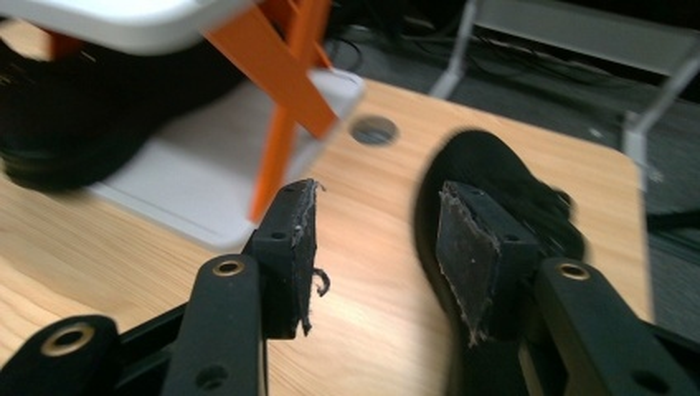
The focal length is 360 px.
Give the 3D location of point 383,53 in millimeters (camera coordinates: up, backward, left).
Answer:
(690, -1715, -165)

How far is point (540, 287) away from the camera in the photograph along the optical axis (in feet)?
0.220

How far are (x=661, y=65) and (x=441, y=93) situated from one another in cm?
77.6

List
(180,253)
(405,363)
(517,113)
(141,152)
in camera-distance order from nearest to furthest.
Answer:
(405,363)
(180,253)
(141,152)
(517,113)

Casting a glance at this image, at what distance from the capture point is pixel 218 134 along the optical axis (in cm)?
34.5

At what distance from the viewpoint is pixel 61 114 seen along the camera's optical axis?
0.262 metres

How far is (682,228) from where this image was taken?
1103 mm

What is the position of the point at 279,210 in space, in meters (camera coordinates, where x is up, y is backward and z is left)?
(-0.003, -0.088, 0.017)

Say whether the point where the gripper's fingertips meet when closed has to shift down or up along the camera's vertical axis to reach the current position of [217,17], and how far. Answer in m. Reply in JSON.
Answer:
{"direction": "up", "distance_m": 0.089}

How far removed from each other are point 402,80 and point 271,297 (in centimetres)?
161.2

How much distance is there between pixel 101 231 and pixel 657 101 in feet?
5.911

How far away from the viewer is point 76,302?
0.244m

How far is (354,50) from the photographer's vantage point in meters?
1.729

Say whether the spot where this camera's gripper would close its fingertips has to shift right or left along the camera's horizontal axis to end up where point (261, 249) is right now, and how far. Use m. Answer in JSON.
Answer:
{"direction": "left", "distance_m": 0.027}

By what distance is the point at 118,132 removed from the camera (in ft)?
0.978

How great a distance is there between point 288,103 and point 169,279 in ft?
0.502

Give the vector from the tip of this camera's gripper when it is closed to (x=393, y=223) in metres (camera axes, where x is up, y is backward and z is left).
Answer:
(-0.015, -0.183, -0.028)

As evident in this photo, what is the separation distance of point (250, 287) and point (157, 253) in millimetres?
244

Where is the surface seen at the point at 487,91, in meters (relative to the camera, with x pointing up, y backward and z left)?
(0.458, -1.545, -0.598)

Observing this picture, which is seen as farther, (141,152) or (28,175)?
(141,152)

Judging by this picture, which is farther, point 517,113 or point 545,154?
point 517,113

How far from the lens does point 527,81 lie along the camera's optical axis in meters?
1.609

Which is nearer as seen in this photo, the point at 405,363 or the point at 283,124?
the point at 405,363

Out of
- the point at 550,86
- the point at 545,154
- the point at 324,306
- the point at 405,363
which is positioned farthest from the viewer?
the point at 550,86

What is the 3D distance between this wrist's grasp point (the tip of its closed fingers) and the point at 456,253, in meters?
0.028

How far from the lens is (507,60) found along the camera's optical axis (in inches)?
68.11

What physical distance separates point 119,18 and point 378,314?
0.215m
